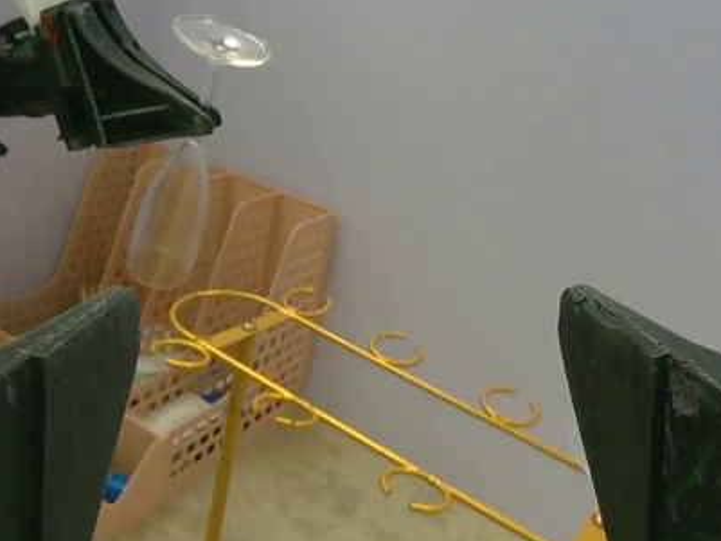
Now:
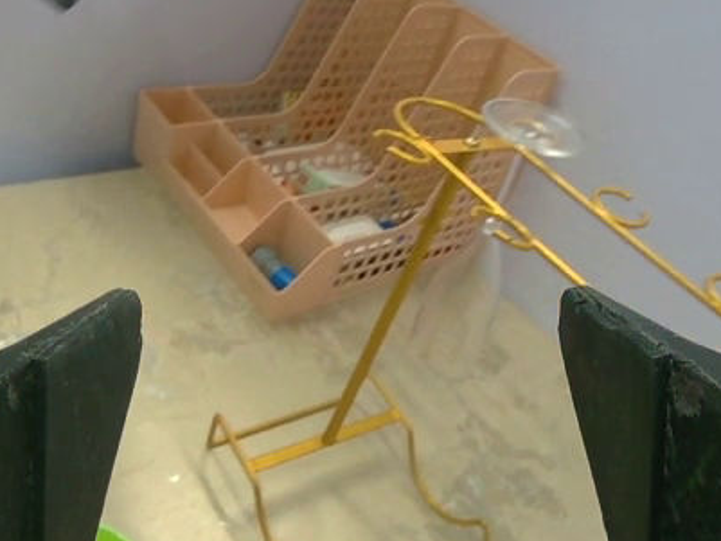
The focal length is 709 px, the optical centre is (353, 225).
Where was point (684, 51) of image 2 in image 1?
[431, 176]
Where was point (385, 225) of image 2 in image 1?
[211, 398]
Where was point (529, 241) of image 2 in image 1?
[314, 414]
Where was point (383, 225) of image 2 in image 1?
[209, 398]
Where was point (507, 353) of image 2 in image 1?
[359, 490]
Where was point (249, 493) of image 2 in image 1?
out of view
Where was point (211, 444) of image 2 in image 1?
out of view
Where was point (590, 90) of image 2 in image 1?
[365, 225]
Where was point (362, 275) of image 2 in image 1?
[198, 457]
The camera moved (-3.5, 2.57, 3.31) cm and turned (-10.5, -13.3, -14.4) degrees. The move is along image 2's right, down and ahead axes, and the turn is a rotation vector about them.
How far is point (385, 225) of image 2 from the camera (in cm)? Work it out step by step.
Same point in image 1: (211, 398)
Lens distortion: small
With the camera's turn undone = (211, 398) rotated by (10.5, 13.3, 14.4) degrees = (357, 245)
Parallax in x = 357 - 385 = -28 px
Pixels from centre = 357 - 353 = 4 px
Depth = (focal length * move right - pixels from centre * move ahead) / parallax = (709 * (-3.5) - 4 * 3.31) / (-28) = (-2481.5 - 13.24) / (-28) = -2494.74 / (-28) = 89.1 cm
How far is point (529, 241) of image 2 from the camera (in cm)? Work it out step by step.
Same point in image 1: (314, 414)
Lens distortion: small
With the camera's turn undone = (314, 414) rotated by (10.5, 13.3, 14.4) degrees = (448, 287)
Parallax in x = 448 - 529 = -81 px
Pixels from centre = 448 - 353 = 95 px
Depth = (focal length * move right - pixels from centre * move ahead) / parallax = (709 * (-3.5) - 95 * 3.31) / (-81) = (-2481.5 - 314.45) / (-81) = -2795.95 / (-81) = 34.5 cm
